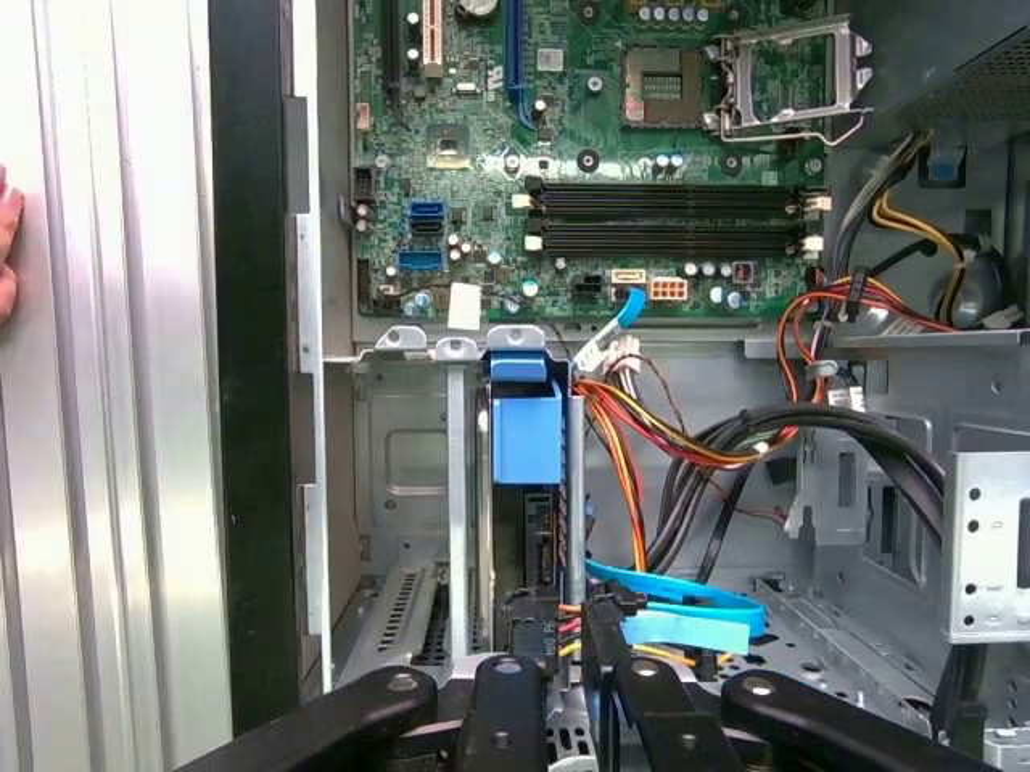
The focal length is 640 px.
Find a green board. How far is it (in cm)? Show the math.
Position in the image: (570, 52)
Endpoints: (354, 160), (821, 160)
Size in pixels = 821 - 354 = 467 px
Actual size ≈ 24.2 cm
Depth = focal length × actual size / size in pixels = 640 × 24.2 / 467 = 33.2 cm
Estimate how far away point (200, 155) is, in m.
0.336
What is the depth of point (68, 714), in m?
0.350
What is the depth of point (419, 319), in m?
0.329
